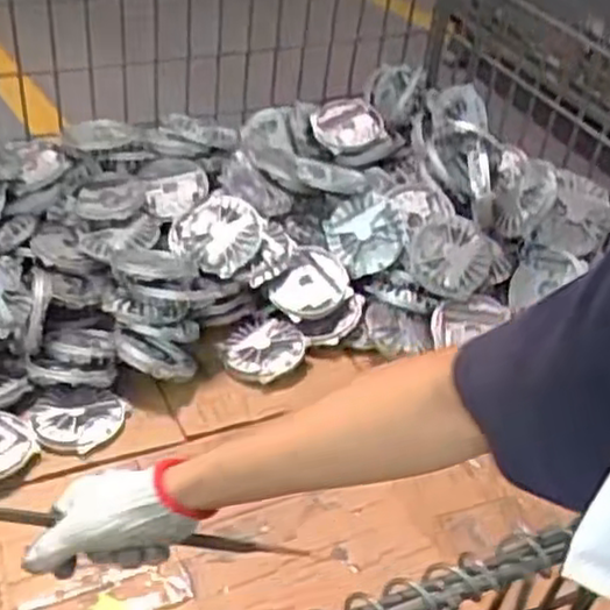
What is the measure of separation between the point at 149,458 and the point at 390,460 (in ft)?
1.46

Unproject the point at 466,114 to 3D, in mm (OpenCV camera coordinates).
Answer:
(240, -283, 1236)

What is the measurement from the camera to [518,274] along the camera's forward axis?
108.2 centimetres

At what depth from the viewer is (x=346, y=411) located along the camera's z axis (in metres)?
0.53

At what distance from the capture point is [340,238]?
3.600ft

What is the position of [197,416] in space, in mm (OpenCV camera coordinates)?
(-130, 134, 961)

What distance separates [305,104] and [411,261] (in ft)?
1.23

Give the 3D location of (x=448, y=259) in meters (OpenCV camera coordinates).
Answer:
(0.188, -0.060, 1.075)

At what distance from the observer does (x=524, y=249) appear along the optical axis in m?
1.08

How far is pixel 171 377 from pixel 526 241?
494mm

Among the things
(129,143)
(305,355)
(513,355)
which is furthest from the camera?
(129,143)

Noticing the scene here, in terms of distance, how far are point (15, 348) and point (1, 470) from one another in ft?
0.62

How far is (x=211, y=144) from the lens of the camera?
3.969ft

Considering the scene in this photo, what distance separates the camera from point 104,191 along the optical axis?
3.783 ft

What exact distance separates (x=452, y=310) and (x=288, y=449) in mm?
572

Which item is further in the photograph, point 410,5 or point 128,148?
point 410,5

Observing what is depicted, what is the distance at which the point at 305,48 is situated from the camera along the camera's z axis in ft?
4.12

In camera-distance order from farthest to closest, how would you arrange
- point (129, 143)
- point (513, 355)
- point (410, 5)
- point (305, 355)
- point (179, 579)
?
point (410, 5)
point (129, 143)
point (305, 355)
point (179, 579)
point (513, 355)

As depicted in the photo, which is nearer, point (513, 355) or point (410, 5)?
point (513, 355)

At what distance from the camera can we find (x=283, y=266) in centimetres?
108.1

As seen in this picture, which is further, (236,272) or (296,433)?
(236,272)

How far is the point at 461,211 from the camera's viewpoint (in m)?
1.10

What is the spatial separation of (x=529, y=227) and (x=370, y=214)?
20.5 centimetres
